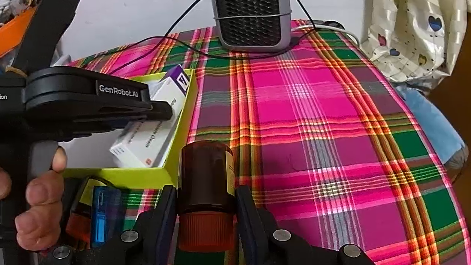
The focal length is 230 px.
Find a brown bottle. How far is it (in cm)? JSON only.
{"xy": [206, 178], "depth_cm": 11.2}
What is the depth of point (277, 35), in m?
0.31
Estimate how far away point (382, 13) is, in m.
0.47
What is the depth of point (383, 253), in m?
0.11
